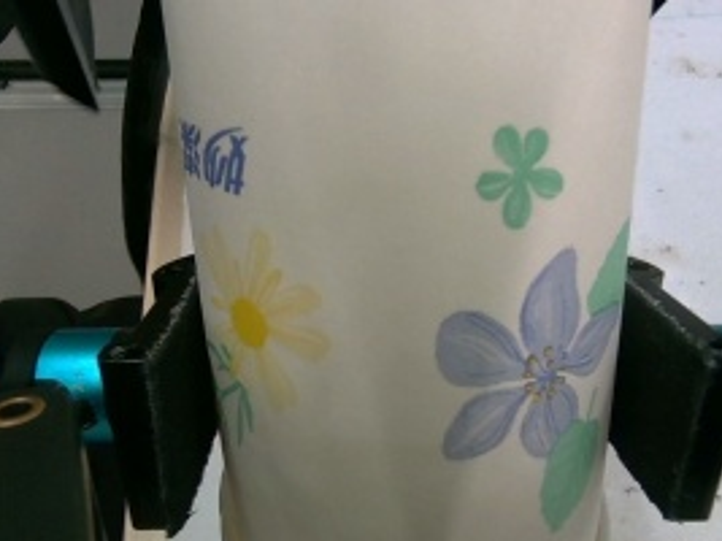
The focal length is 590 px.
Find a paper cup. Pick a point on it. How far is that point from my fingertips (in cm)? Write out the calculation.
Where the fingertips would meet: pixel (400, 358), depth ≈ 11.2 cm
Paper cup: pixel (406, 131), depth ≈ 6.0 cm
Forward = object depth - fingertip depth = 6.0 - 11.2 = -5.2 cm
Right of the fingertips ≈ -0.3 cm
Down from the fingertips ≈ -2.6 cm
Total distance = √(forward² + right² + down²) = √((-5.2)² + (-0.3)² + (-2.6)²) = 5.8 cm
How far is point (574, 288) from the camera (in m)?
0.07
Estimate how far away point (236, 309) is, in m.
0.07
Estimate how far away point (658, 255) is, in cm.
25.3
